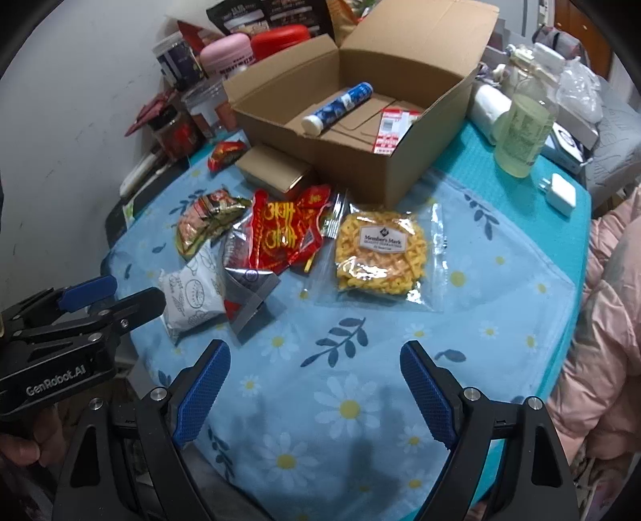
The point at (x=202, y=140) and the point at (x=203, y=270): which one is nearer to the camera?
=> the point at (x=203, y=270)
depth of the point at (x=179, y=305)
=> 8.5 inches
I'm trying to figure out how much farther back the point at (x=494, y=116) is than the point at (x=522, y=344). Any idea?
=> 2.2 inches
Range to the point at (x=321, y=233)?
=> 8.8 inches
